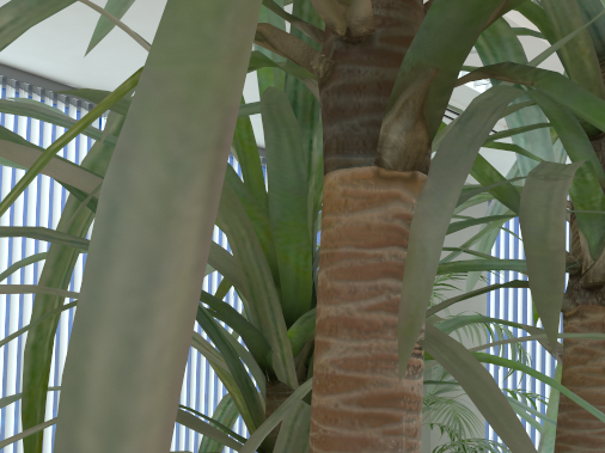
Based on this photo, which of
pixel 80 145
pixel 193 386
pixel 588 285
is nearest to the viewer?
pixel 588 285

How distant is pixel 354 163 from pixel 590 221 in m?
0.20

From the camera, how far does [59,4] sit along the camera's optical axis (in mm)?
547

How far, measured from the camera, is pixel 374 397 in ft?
1.40

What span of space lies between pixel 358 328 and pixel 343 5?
5.1 inches

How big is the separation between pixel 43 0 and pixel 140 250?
36cm

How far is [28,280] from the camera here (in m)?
5.78

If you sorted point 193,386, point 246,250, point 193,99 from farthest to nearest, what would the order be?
point 193,386 > point 246,250 > point 193,99

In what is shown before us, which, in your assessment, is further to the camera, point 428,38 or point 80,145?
point 80,145

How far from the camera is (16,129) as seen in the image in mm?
5885

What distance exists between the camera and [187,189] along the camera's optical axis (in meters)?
0.21

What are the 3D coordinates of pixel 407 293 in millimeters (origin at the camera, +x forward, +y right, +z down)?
(421, 42, 27)

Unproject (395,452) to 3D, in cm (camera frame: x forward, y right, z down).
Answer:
(42, 4, 9)

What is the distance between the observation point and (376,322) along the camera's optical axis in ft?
1.41

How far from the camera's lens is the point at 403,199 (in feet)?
1.44

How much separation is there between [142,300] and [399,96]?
0.79 ft

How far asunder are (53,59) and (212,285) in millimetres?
1893

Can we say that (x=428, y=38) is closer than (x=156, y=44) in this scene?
No

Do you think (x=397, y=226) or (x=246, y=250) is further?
(x=246, y=250)

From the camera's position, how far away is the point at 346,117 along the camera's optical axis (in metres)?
0.45

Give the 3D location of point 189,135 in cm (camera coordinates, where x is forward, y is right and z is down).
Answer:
(23, -2, -2)

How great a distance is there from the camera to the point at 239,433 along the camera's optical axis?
7004mm

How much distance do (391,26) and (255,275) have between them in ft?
0.58
